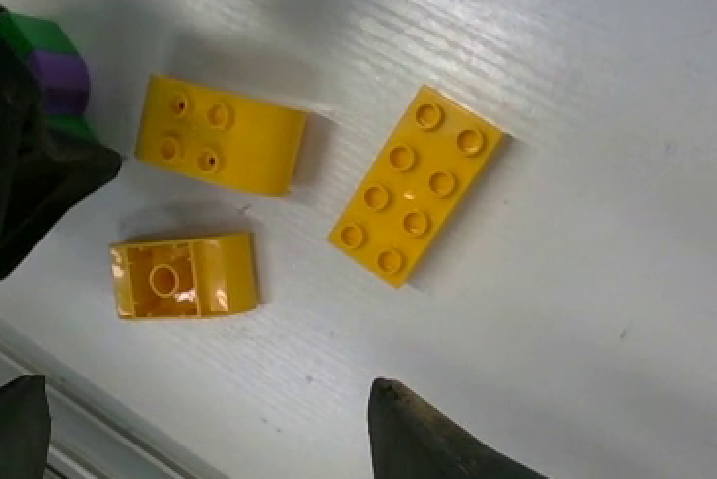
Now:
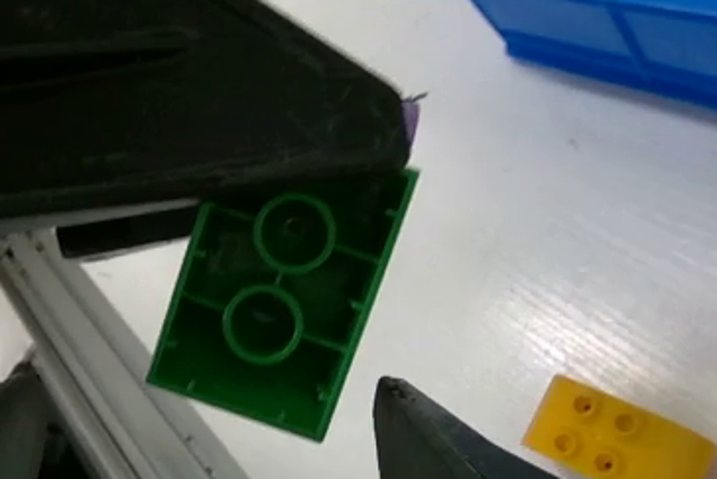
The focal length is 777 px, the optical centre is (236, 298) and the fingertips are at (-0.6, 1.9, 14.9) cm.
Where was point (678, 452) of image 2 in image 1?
[271, 133]
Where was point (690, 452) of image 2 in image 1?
[282, 129]
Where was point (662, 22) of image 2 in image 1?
out of view
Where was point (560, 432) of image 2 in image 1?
[164, 139]
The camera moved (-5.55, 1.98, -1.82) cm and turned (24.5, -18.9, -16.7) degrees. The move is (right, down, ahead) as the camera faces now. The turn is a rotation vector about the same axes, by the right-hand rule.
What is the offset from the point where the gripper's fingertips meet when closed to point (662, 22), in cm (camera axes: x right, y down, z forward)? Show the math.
Match in image 1: out of view, so can't triangulate
Depth by eye: about 28.5 cm
Right of the camera: about 15.9 cm
Down from the camera: about -10.2 cm
Offset = (right, down, depth) - fingertips = (15.9, -10.2, 28.5) - (-0.6, 1.9, 14.9) = (16.5, -12.1, 13.6) cm
Between the fingers? no
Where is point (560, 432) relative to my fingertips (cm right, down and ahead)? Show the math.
Match in image 1: (164, 139)
Lens distortion: small
Corrected for the turn = (164, 139) rotated by (-24.5, 18.9, 16.7) degrees = (425, 500)
Parallax in x = 425 - 560 = -135 px
Pixels from centre = 425 - 236 = 189 px
Depth = (focal length * move right - pixels from centre * move ahead) / parallax = (777 * (-5.55) - 189 * (-1.82)) / (-135) = (-4312.35 - (-343.98)) / (-135) = -3968.37 / (-135) = 29.4 cm
Right of the camera = (x - centre x) * depth / focal length = (560 - 236) * 29.4 / 777 = 12.3 cm
Down from the camera = (y - centre y) * depth / focal length = (432 - 298) * 29.4 / 777 = 5.1 cm
Offset = (right, down, depth) - fingertips = (12.3, 5.1, 29.4) - (-0.6, 1.9, 14.9) = (12.9, 3.2, 14.5) cm
Between the fingers? no
